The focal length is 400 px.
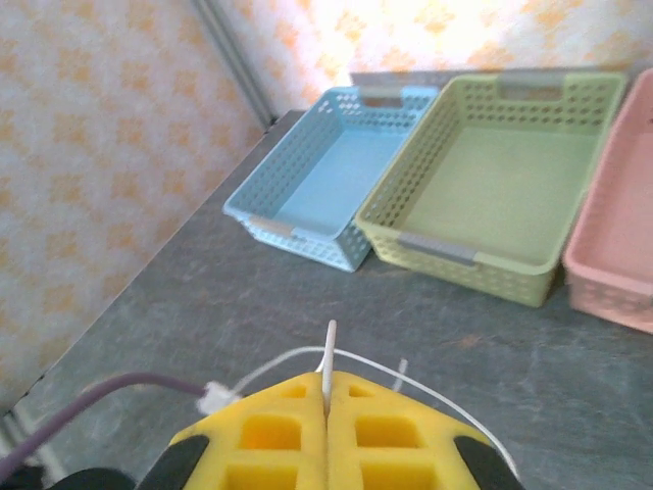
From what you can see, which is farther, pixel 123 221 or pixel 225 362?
pixel 123 221

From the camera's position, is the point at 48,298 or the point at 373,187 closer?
the point at 373,187

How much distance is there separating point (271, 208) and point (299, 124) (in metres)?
0.14

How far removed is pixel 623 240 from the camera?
16.08 inches

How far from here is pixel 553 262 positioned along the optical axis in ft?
1.10

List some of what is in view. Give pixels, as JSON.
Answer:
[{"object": "white cable", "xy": [327, 365]}]

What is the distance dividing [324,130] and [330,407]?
2.137 ft

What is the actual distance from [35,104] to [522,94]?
27.25 inches

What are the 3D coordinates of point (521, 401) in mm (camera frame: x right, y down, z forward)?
(171, 143, 354)

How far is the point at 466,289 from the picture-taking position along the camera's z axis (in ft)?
1.45

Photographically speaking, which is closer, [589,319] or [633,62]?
[589,319]

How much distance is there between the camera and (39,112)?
0.59 metres

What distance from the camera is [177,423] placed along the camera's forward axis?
0.47m

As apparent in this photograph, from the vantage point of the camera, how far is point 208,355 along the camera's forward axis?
516 millimetres

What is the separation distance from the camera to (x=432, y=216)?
52.0cm

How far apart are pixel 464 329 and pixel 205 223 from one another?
18.94 inches

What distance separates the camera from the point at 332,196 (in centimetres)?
62.0

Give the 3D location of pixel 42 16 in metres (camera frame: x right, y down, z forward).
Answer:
(-0.412, -0.321, 0.565)
